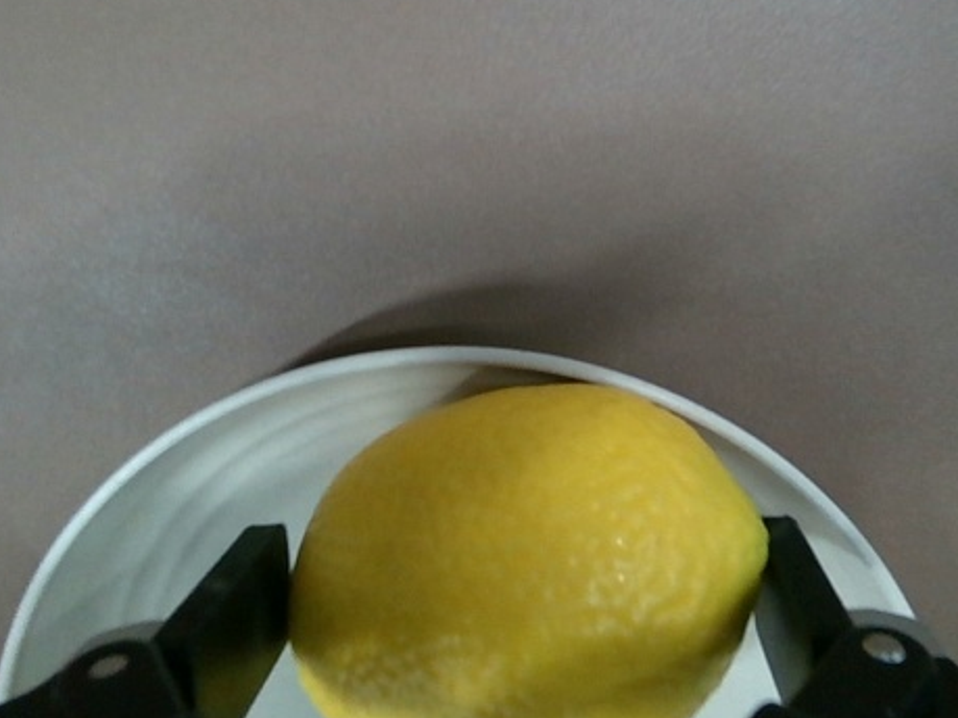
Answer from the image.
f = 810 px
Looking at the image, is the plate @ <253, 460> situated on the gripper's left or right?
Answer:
left
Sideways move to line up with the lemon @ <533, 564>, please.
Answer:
right: 0.4cm
